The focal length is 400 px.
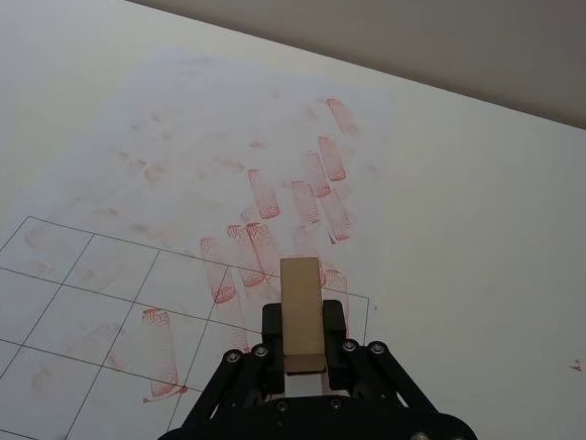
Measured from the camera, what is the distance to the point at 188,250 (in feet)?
0.724

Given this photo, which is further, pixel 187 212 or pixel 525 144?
pixel 525 144

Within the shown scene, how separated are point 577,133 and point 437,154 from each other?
12.9 centimetres

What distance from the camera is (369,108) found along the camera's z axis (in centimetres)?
30.7

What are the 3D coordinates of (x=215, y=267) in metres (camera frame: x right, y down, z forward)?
(-0.042, 0.026, 0.216)

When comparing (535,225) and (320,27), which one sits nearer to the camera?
(535,225)

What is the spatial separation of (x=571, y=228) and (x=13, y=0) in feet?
1.571

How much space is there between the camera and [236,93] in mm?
301

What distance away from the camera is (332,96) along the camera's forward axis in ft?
1.019

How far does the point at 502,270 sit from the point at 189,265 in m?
0.181

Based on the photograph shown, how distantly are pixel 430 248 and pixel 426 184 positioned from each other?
0.051 m

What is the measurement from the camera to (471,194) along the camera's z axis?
267 mm

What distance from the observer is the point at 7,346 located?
18.2cm

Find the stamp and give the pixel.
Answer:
[302,314]

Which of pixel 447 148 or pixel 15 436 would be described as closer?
pixel 15 436

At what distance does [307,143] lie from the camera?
0.278 m

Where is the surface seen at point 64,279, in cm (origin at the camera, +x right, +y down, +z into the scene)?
(-11.9, 3.1, 20.4)

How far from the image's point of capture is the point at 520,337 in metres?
0.211
